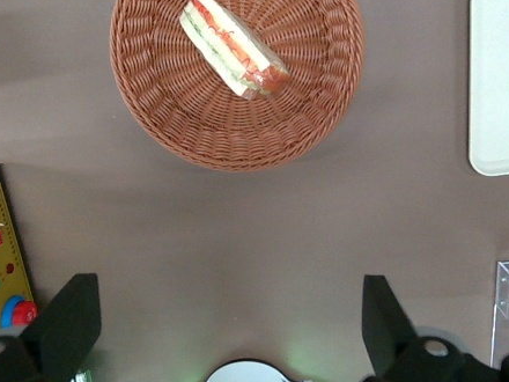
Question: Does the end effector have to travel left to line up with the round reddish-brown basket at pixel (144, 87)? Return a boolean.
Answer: True

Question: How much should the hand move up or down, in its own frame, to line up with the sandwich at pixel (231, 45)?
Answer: 10 centimeters up

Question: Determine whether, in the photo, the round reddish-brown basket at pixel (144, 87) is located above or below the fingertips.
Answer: Above

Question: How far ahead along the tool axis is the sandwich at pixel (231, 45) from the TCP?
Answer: 32 centimeters

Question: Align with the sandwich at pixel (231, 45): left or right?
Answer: Left

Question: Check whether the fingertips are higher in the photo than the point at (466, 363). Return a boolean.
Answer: True

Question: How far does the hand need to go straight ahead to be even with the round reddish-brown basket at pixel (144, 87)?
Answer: 40 centimeters

